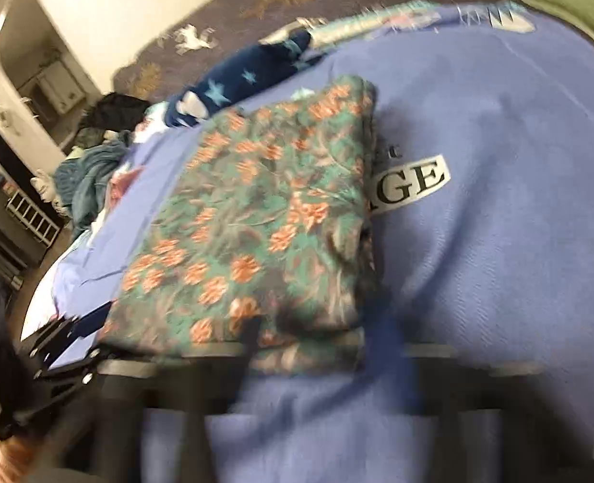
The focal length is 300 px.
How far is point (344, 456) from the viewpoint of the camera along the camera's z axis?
104mm

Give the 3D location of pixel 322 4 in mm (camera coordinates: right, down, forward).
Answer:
(75, -871, 830)

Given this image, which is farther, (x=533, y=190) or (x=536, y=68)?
(x=536, y=68)

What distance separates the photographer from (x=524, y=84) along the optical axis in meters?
0.192

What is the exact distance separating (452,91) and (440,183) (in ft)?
0.404

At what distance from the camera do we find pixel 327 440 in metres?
0.112

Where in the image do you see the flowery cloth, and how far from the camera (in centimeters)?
(262, 222), 18.8 centimeters

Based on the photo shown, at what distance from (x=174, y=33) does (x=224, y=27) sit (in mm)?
342

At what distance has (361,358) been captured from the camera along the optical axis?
0.129 metres

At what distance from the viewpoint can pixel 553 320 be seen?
91 mm

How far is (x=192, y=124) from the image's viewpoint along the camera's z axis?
598 millimetres

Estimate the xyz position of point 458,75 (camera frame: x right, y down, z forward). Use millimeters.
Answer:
(162, -167, 232)

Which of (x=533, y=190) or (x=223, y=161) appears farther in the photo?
(x=223, y=161)

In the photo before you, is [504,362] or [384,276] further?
[384,276]

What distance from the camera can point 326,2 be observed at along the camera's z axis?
822 millimetres

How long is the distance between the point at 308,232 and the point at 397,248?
5.0cm

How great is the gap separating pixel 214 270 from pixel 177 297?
0.033 m

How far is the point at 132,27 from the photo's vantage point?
1.204 meters
